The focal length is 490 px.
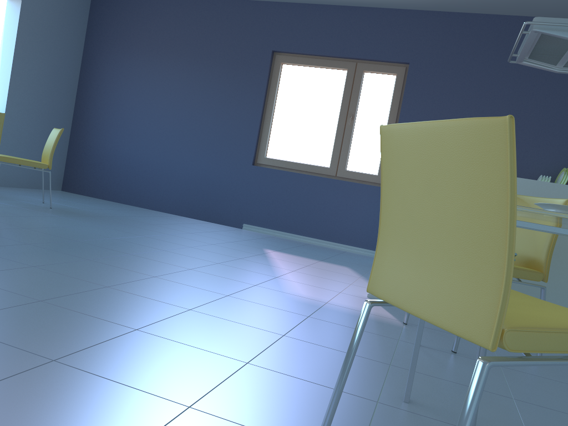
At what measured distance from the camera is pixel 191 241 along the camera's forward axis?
150 inches

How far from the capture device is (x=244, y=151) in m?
5.43

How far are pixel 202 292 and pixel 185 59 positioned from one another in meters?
4.11

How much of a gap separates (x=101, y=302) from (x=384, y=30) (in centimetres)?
420

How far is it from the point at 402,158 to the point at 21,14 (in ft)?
18.2

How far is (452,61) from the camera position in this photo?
15.7ft

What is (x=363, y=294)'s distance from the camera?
2.86 metres

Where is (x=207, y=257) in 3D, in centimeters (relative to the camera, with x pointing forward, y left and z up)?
(318, 49, -29)

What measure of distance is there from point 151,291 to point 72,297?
1.16ft

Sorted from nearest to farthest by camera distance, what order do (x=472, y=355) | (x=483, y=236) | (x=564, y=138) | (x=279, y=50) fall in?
1. (x=483, y=236)
2. (x=472, y=355)
3. (x=564, y=138)
4. (x=279, y=50)

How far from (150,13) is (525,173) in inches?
176

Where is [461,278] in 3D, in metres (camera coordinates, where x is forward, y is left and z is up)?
(0.84, -0.30, -0.11)

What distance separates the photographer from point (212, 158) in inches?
219

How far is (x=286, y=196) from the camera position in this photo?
5282mm

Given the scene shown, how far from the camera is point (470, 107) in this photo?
472cm

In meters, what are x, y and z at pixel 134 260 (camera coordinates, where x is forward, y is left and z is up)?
(2.65, 0.81, -0.26)

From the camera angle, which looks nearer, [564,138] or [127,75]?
[564,138]

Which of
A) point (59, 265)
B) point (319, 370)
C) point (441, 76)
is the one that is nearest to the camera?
point (319, 370)

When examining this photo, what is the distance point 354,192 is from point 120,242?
8.60ft

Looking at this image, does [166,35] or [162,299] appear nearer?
[162,299]

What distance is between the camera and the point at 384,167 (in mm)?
1059

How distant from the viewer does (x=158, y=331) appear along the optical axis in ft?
5.22

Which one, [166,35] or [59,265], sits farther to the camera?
[166,35]
